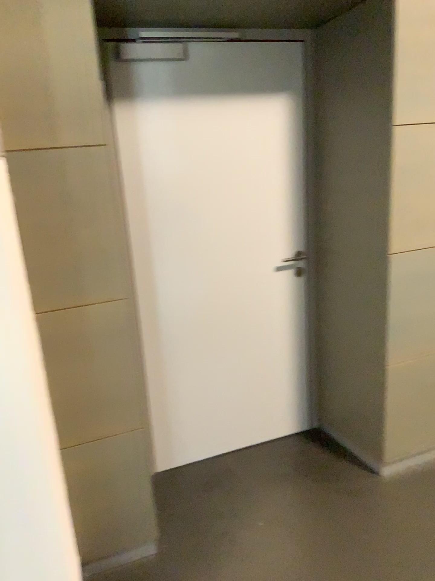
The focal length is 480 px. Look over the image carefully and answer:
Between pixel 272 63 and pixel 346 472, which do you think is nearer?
pixel 272 63

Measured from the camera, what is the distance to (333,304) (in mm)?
2441

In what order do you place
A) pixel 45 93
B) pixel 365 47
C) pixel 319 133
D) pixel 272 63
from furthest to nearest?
1. pixel 319 133
2. pixel 272 63
3. pixel 365 47
4. pixel 45 93

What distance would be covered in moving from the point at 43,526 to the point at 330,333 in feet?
5.42

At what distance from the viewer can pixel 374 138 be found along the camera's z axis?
1989 mm

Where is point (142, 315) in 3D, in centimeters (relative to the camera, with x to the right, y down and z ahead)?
(-34, 14, 221)

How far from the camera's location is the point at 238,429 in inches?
100

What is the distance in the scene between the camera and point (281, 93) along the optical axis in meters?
2.18

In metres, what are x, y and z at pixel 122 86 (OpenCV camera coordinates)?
(-0.38, -0.79, 1.94)

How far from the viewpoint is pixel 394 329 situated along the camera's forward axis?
6.93 ft

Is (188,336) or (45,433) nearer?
(45,433)

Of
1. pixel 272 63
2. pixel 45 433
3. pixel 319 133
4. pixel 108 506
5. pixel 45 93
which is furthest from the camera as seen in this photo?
pixel 319 133

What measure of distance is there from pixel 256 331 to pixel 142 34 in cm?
142

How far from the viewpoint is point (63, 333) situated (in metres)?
1.61

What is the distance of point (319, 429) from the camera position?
2688mm

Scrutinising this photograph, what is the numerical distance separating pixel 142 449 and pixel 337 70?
178cm

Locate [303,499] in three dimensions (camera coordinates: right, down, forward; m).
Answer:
(0.39, 0.97, 2.19)

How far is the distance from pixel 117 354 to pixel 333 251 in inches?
47.6

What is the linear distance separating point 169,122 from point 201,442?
1564 mm

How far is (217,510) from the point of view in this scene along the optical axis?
7.07ft

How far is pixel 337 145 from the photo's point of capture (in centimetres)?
220

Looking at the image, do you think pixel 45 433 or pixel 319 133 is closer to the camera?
pixel 45 433

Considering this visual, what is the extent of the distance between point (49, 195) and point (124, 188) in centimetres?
57
